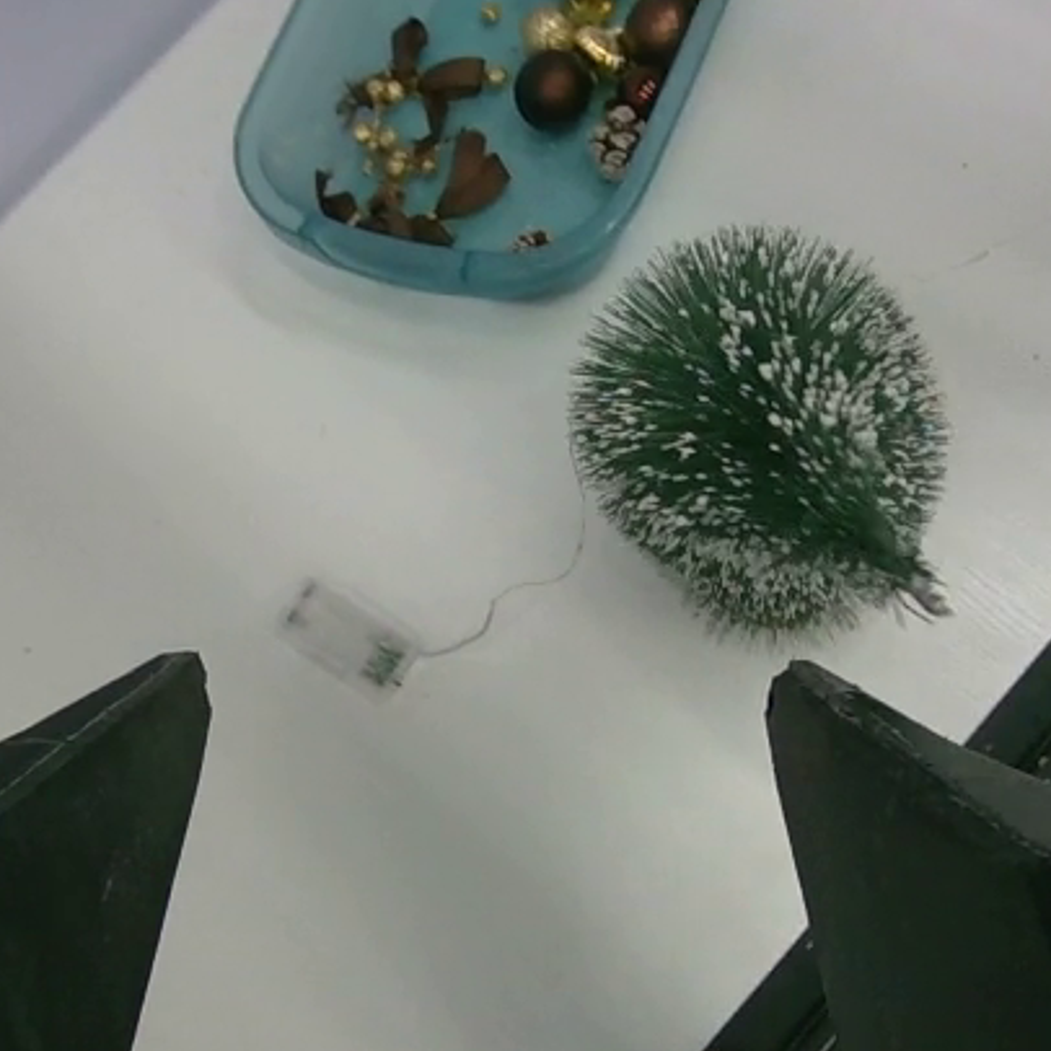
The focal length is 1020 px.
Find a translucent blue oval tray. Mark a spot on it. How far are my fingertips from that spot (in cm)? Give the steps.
Where the fingertips would meet: pixel (480, 688), depth ≈ 14.9 cm
Translucent blue oval tray: pixel (280, 156), depth ≈ 61.4 cm
Forward = object depth - fingertip depth = 61.4 - 14.9 = 46.5 cm
Right of the fingertips ≈ -11.9 cm
Down from the fingertips ≈ -26.4 cm
Total distance = sqrt(forward^2 + right^2 + down^2) = sqrt(46.5^2 + (-11.9)^2 + (-26.4)^2) = 54.8 cm
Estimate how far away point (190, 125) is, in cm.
71.4
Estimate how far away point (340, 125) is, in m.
0.653
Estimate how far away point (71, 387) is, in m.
0.671
